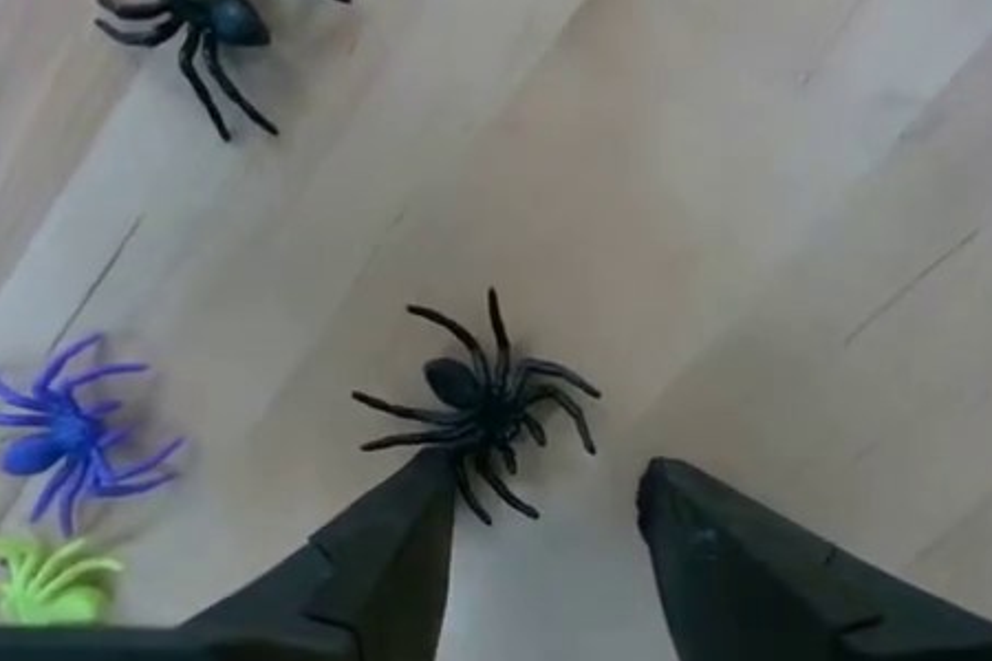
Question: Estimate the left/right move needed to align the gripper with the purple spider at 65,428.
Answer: 7.6cm to the left

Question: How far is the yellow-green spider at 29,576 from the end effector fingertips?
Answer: approximately 8.8cm

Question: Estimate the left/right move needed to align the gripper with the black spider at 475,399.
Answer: 1.3cm to the left

